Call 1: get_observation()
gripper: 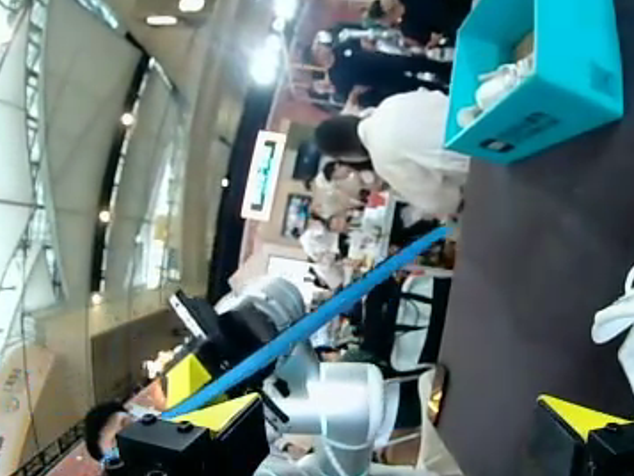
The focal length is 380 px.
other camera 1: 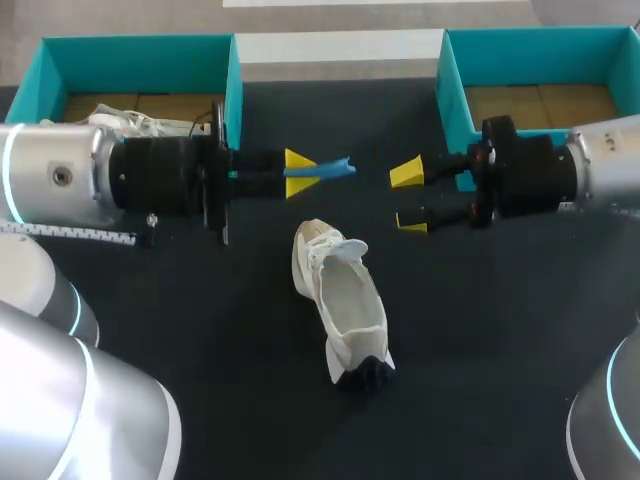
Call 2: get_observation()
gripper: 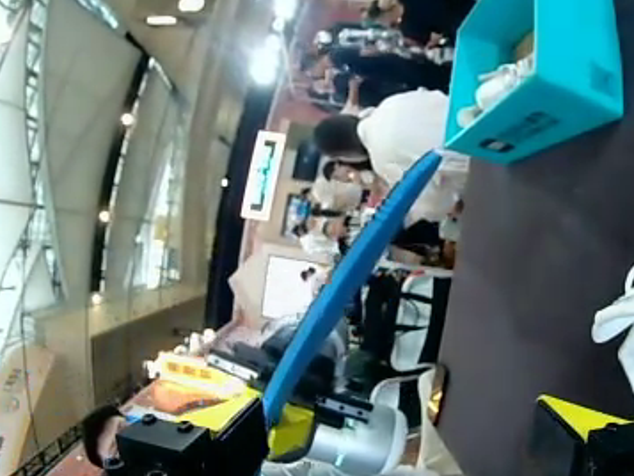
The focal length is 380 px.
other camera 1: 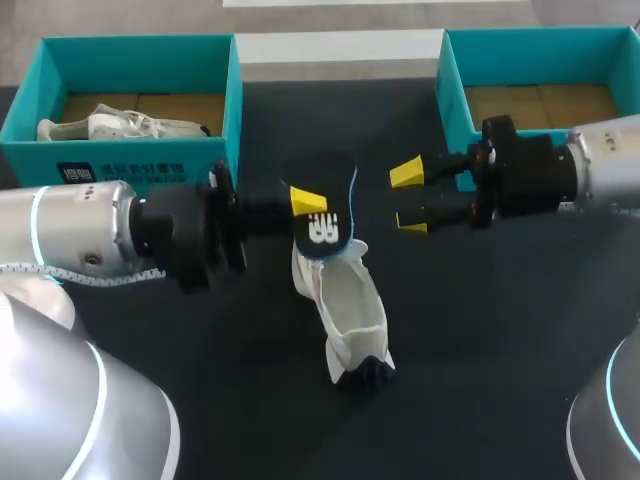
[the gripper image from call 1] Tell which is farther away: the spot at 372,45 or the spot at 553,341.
Of the pair the spot at 372,45 and the spot at 553,341, the one farther out is the spot at 372,45.
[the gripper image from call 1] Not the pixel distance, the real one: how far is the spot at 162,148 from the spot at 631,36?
The distance separating the spot at 162,148 and the spot at 631,36 is roughly 6.70 metres.
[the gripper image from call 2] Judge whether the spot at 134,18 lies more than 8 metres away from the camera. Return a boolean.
False
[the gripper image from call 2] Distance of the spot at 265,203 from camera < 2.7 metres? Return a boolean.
False
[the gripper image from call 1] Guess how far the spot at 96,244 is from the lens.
The photo places the spot at 96,244 at a depth of 5.03 metres.
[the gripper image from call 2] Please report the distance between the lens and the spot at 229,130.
The spot at 229,130 has a depth from the camera of 6.32 metres.
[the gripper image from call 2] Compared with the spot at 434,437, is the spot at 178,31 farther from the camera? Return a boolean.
True
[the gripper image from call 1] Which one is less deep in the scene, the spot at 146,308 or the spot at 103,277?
Of the two, the spot at 146,308 and the spot at 103,277, the one nearest the camera is the spot at 103,277.
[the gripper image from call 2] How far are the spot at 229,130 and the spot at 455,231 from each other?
The direct distance between the spot at 229,130 and the spot at 455,231 works out to 4.96 metres.
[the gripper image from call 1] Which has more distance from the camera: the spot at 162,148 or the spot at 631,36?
From the camera's viewpoint, the farther of the spot at 631,36 and the spot at 162,148 is the spot at 162,148.
